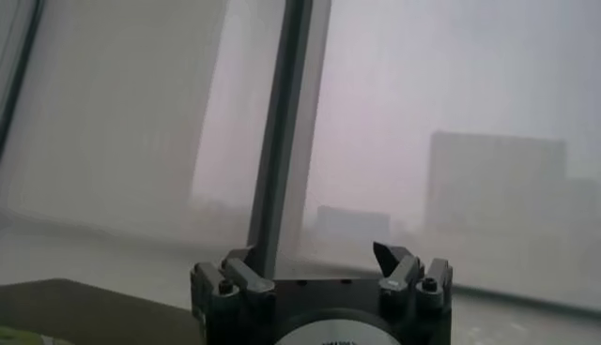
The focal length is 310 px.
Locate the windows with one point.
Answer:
(313, 251)

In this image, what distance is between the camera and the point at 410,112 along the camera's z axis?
0.953m

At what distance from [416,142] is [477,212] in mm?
263

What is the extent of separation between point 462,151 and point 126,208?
3.613ft

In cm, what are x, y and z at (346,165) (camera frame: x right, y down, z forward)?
(13.2, -4.0, 95.3)

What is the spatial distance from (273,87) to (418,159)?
1.720 ft

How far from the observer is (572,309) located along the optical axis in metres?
0.807

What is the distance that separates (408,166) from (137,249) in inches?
35.93

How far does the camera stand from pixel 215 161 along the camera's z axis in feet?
3.425

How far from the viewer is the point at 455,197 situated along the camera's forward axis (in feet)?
2.908

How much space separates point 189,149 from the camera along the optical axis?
1.070 metres

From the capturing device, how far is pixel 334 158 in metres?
0.961

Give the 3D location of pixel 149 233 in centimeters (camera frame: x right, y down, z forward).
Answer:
(-51.2, 18.6, 103.0)

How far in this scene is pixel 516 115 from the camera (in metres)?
0.898

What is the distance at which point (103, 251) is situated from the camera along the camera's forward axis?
1037 millimetres
